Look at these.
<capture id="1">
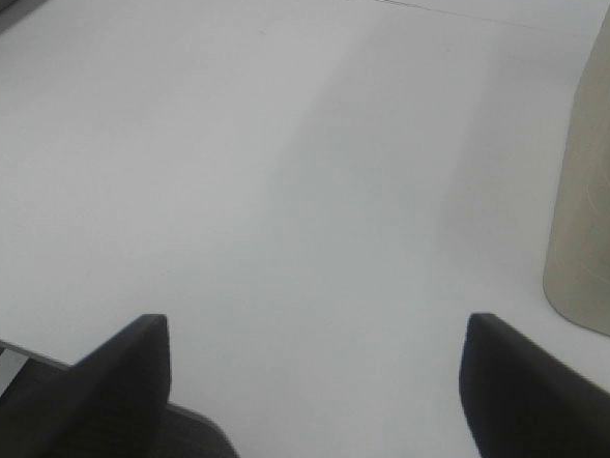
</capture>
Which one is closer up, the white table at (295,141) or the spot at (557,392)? spot at (557,392)
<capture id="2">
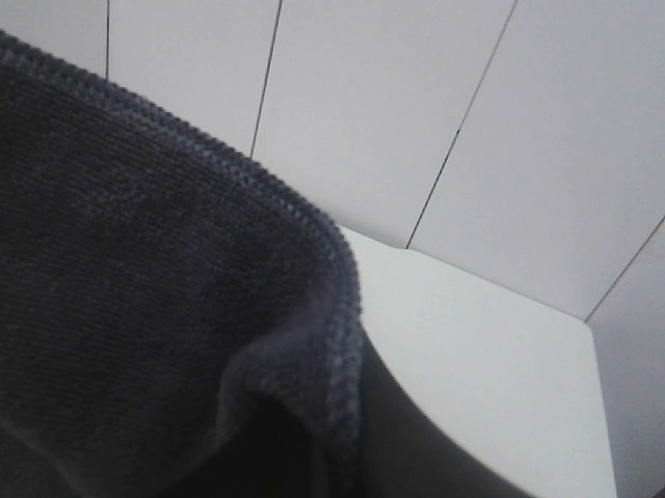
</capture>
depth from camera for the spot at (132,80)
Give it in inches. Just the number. 45.5
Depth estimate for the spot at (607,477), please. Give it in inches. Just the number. 30.0
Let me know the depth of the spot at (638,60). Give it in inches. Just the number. 32.1
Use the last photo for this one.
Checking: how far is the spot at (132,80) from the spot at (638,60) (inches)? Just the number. 38.6
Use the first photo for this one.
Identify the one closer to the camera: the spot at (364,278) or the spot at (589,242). spot at (589,242)
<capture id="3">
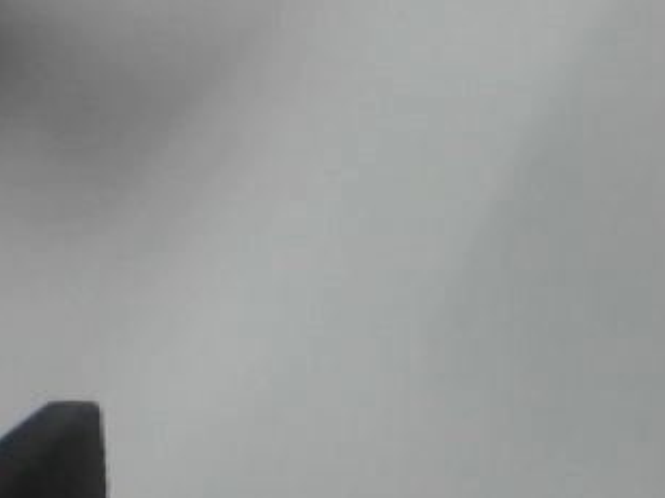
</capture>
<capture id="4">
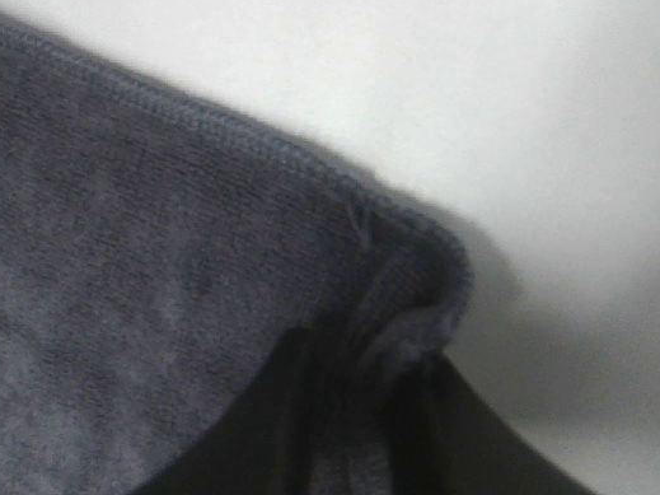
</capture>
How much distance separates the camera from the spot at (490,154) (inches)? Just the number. 4.7
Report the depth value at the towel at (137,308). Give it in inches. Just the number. 5.7
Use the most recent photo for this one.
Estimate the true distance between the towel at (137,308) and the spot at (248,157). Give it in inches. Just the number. 1.8
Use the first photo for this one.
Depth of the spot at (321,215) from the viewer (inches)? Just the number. 17.9
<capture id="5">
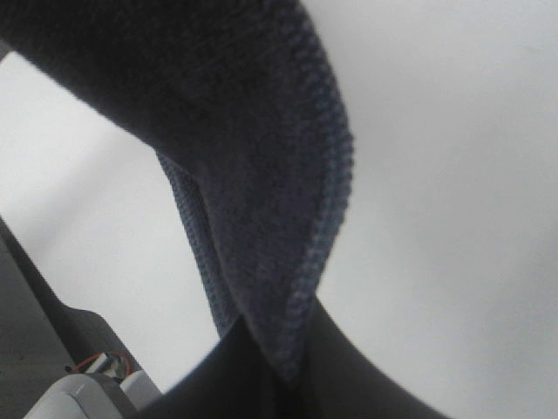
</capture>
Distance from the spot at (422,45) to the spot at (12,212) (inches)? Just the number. 19.9
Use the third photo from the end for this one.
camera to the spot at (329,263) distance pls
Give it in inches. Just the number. 20.6
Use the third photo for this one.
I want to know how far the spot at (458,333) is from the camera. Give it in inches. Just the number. 19.1
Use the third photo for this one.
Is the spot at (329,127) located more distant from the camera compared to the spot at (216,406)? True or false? True
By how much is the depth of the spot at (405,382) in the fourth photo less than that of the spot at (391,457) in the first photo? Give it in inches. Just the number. 9.1
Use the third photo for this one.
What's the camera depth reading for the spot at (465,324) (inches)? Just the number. 19.2
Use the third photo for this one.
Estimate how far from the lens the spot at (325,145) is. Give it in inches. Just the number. 23.0
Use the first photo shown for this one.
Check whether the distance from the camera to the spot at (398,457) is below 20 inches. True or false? True
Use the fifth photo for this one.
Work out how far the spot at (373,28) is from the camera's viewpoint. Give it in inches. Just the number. 18.1
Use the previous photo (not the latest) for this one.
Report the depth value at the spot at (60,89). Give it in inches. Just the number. 5.6
